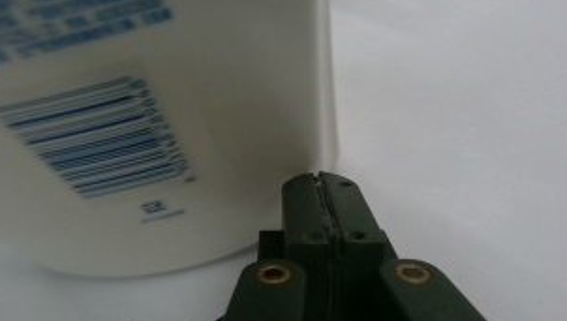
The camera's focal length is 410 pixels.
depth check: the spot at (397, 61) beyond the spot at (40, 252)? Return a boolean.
True

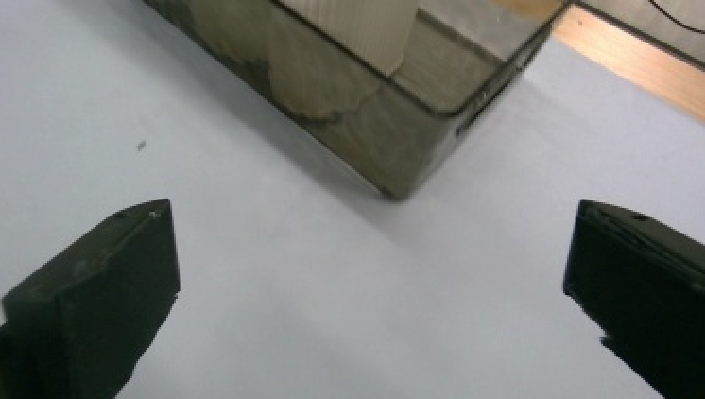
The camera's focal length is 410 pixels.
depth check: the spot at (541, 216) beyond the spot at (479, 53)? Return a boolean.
False

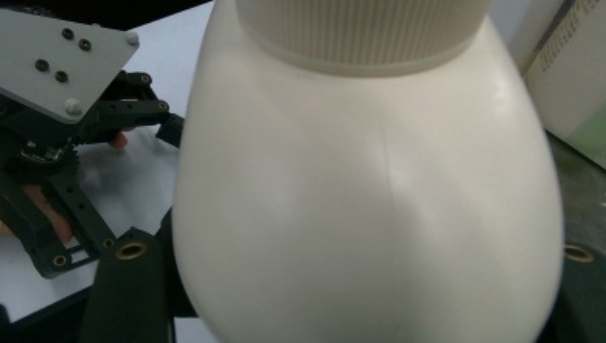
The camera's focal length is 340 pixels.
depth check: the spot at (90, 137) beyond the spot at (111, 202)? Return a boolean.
False

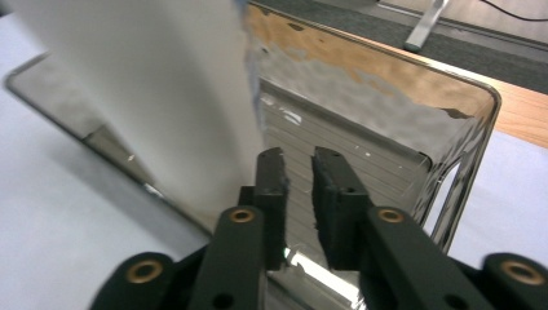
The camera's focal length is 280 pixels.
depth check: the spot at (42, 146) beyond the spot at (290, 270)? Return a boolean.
True

